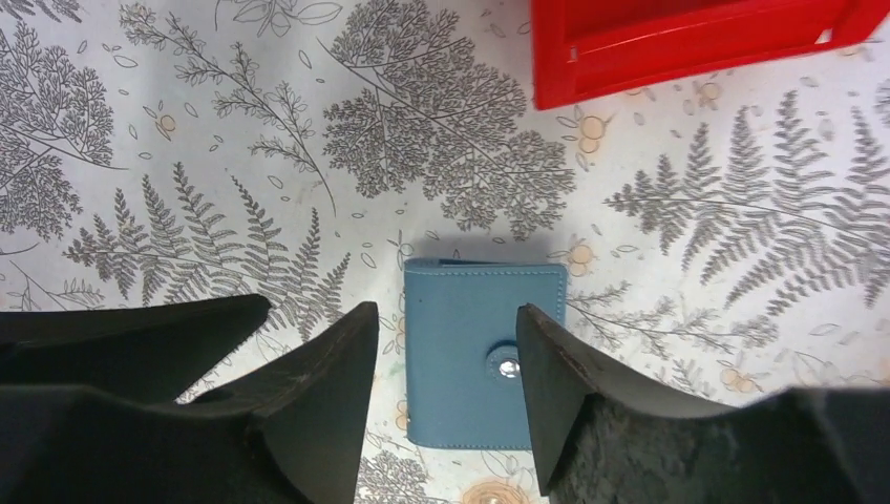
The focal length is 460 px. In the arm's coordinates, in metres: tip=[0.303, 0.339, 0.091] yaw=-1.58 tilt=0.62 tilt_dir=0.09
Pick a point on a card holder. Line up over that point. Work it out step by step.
Card holder: pixel (473, 305)
Spot straight below the gripper: (459, 257)
Gap right in the image: about 0.007 m
Gap up in the image: about -0.020 m
Image right, in the arm's axes = (cos(yaw), sin(yaw)) = (cos(-1.58), sin(-1.58)) = (-0.009, -1.000)
Image up, in the arm's axes = (-sin(yaw), cos(yaw)) = (1.000, -0.009)
Move = gap right * image right + gap up * image up = 0.007 * (-0.009, -1.000) + (-0.020) * (1.000, -0.009) = (-0.020, -0.007) m
New position = tip + move = (0.303, 0.339) + (-0.020, -0.007) = (0.283, 0.332) m
Length of the move = sqrt((-0.020)^2 + (-0.007)^2) = 0.021 m
Lined up to begin with (within 0.02 m)? 0.021 >= 0.02, so no
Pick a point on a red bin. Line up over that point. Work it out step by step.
Red bin: pixel (682, 43)
Spot straight below the gripper: (459, 257)
Gap right in the image: about 0.081 m
Gap up in the image: about 0.088 m
Image right, in the arm's axes = (cos(yaw), sin(yaw)) = (cos(-1.58), sin(-1.58)) = (-0.009, -1.000)
Image up, in the arm's axes = (-sin(yaw), cos(yaw)) = (1.000, -0.009)
Move = gap right * image right + gap up * image up = 0.081 * (-0.009, -1.000) + 0.088 * (1.000, -0.009) = (0.087, -0.082) m
New position = tip + move = (0.303, 0.339) + (0.087, -0.082) = (0.390, 0.257) m
Length of the move = sqrt(0.087^2 + (-0.082)^2) = 0.120 m
Lined up to begin with (within 0.02 m)? 0.120 >= 0.02, so no
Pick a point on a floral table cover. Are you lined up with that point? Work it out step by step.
Floral table cover: pixel (210, 126)
Spot straight below the gripper: (459, 257)
Gap right in the image: about -0.121 m
Gap up in the image: about 0.063 m
Image right, in the arm's axes = (cos(yaw), sin(yaw)) = (cos(-1.58), sin(-1.58)) = (-0.009, -1.000)
Image up, in the arm's axes = (-sin(yaw), cos(yaw)) = (1.000, -0.009)
Move = gap right * image right + gap up * image up = -0.121 * (-0.009, -1.000) + 0.063 * (1.000, -0.009) = (0.064, 0.120) m
New position = tip + move = (0.303, 0.339) + (0.064, 0.120) = (0.367, 0.459) m
Length of the move = sqrt(0.064^2 + 0.120^2) = 0.136 m
Lined up (within 0.02 m)? 0.136 >= 0.02, so no
